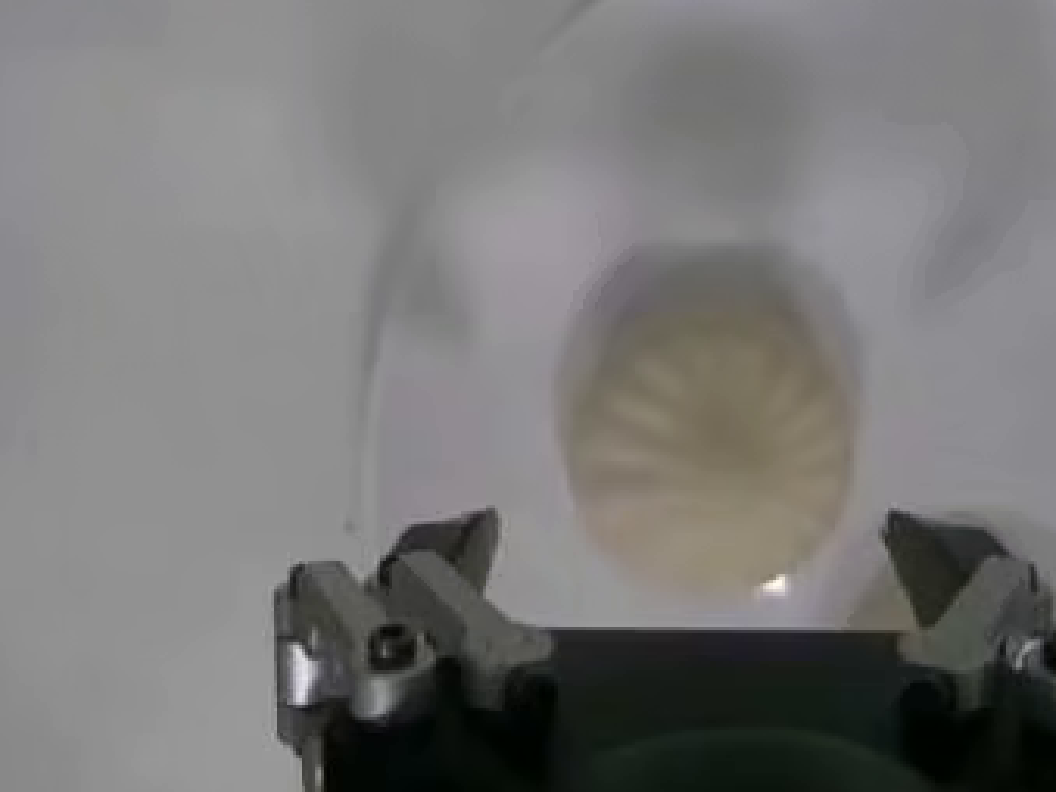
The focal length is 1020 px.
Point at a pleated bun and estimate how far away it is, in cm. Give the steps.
Pixel: (711, 447)
Edge pixels: (707, 266), (707, 590)
Span in pixels = 590 - 266 = 324 px
Actual span: about 9.3 cm
Distance = focal length * actual span / span in pixels = 1020 * 9.3 / 324 = 29.3 cm
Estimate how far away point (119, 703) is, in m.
0.284
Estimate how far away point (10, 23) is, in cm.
28.8
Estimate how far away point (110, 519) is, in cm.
28.5
